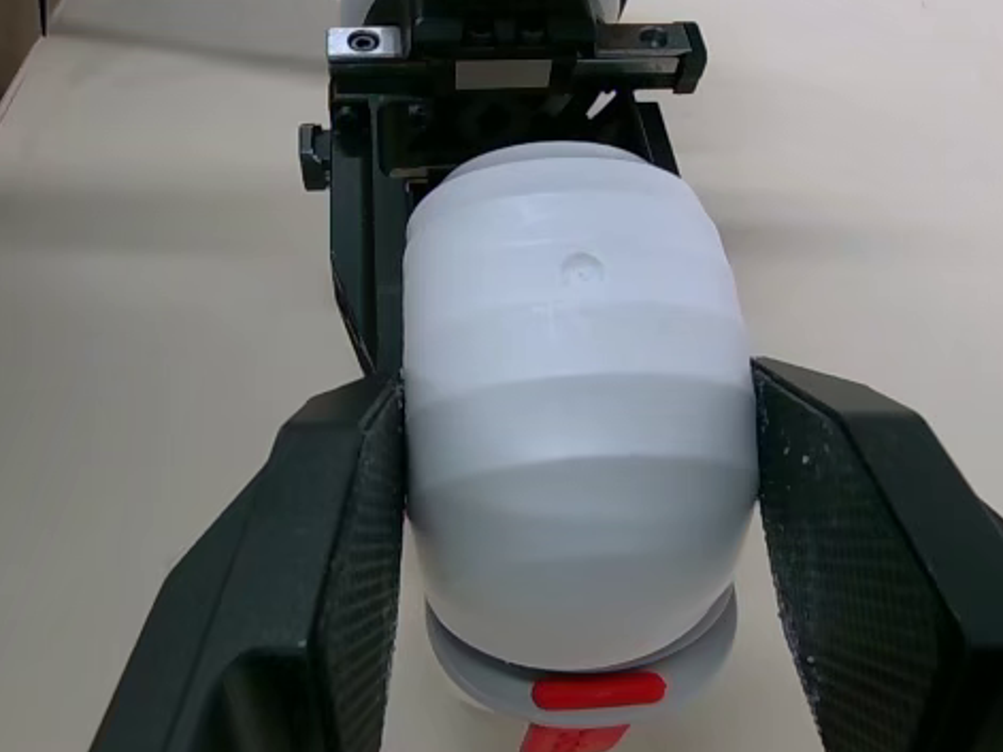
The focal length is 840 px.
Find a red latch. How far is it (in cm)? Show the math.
Pixel: (584, 693)
Edges: (533, 696), (664, 686)
Span in the image = √((664 − 533)² + (696 − 686)²) = 131 px
Physical span ≈ 1.5 cm
Depth = focal length × physical span ÷ span in the image = 840 × 1.5 ÷ 131 = 9.6 cm
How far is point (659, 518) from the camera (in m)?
0.085
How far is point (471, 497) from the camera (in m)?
0.086
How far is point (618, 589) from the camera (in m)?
0.086
